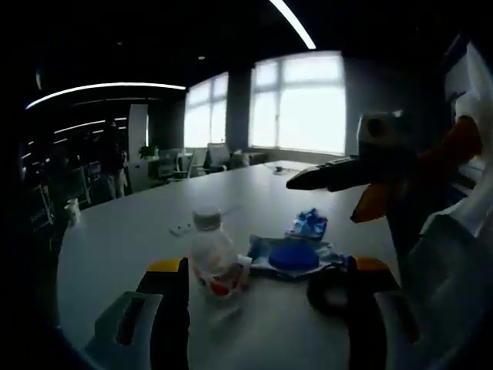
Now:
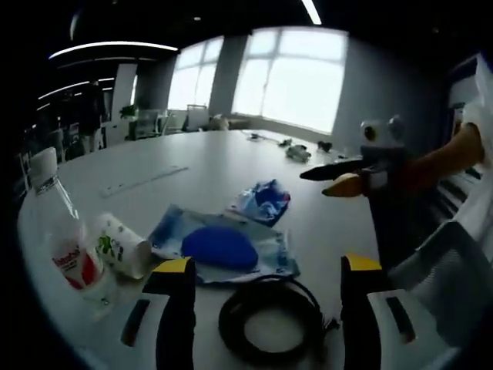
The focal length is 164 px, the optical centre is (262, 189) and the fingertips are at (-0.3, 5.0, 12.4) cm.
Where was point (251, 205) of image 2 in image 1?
[304, 228]
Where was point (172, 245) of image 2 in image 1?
[262, 260]
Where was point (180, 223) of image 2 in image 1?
[263, 246]
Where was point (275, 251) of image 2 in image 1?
[328, 254]
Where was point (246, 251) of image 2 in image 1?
[311, 256]
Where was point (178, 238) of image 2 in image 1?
[264, 256]
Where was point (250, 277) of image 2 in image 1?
[320, 268]
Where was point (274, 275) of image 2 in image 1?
[333, 264]
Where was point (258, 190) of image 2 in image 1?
[306, 217]
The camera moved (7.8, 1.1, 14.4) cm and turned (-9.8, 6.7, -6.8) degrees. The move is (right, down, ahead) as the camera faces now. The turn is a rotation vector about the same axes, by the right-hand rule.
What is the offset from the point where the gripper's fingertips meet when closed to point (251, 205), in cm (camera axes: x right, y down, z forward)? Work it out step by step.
Same point in image 1: (304, 228)
Lens distortion: too large to triangulate
Depth by eye ≈ 30.8 cm
Right of the camera = (x - centre x) * depth / focal length = (251 - 262) * 30.8 / 164 = -2.1 cm
Down from the camera = (y - centre y) * depth / focal length = (205 - 189) * 30.8 / 164 = 3.0 cm
From the fingertips = (right, down, depth) - fingertips = (-2.1, 3.0, 30.8) - (-0.3, 5.0, 12.4) = (-1.8, -2.0, 18.4) cm
Is that point where the fingertips would close? no
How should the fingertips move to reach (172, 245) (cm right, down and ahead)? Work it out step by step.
Same point in image 1: (262, 260)
Lens distortion: too large to triangulate
Depth by eye ≈ 20.0 cm
Right of the camera ≈ -13.0 cm
Down from the camera ≈ 8.0 cm
From the fingertips = (right, down, depth) - fingertips = (-13.0, 8.0, 20.0) - (-0.3, 5.0, 12.4) = (-12.7, 3.0, 7.6) cm
Is that point where the fingertips would close? no
